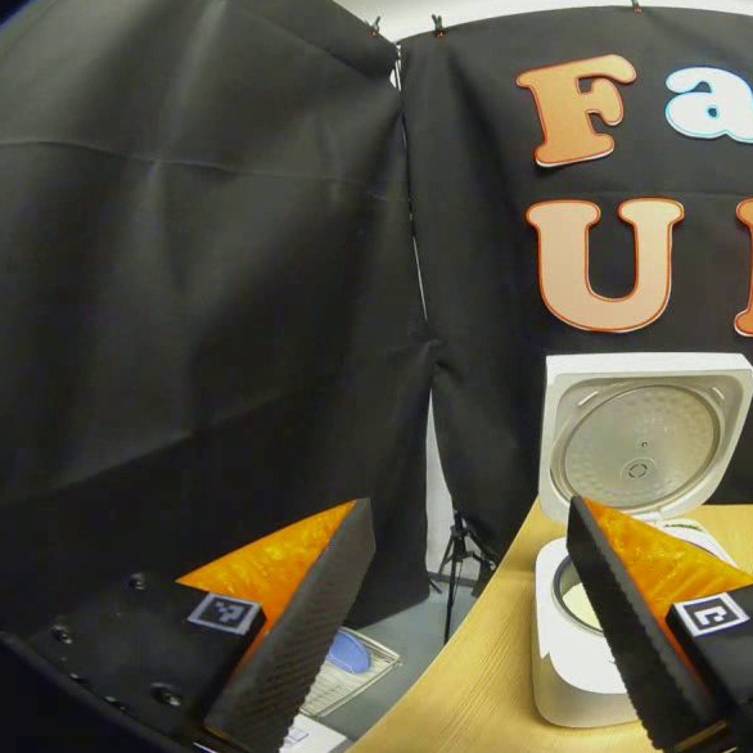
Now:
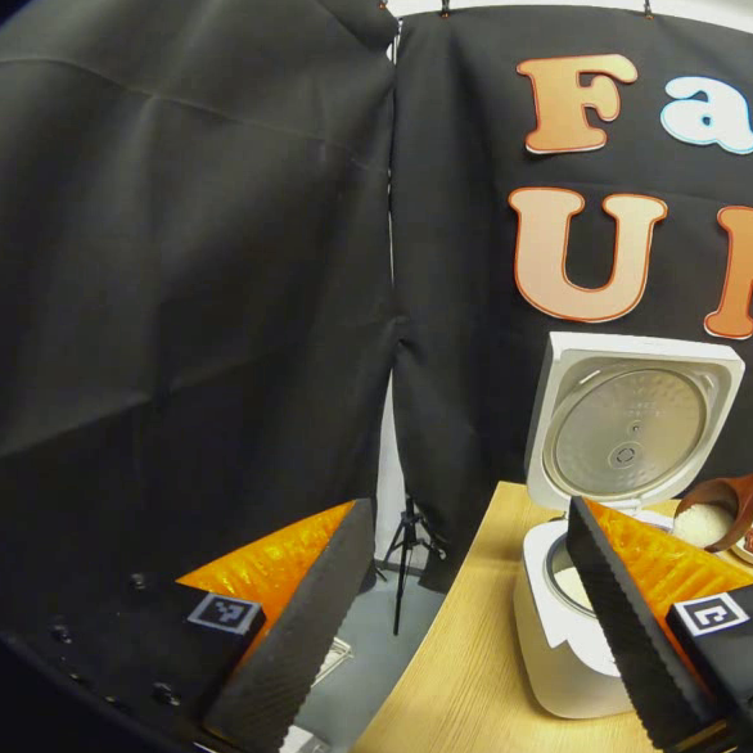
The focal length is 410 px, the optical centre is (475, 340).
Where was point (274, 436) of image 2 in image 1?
[315, 459]
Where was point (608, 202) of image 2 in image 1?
[623, 209]
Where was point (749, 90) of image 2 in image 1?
[751, 75]
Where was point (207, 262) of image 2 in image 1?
[233, 308]
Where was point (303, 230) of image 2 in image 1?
[326, 267]
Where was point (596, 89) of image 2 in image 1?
[597, 93]
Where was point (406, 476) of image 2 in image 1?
[452, 492]
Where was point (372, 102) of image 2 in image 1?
[380, 132]
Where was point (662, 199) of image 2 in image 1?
[677, 200]
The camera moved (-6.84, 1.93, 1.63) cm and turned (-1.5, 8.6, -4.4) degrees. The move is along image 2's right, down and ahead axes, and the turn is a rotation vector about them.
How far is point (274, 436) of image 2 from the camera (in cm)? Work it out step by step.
In image 1: (315, 459)
Lens distortion: too large to triangulate
Depth ~ 61.1 cm
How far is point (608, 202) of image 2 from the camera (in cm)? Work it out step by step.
In image 1: (623, 209)
Lens distortion: too large to triangulate
Depth ~ 82.1 cm
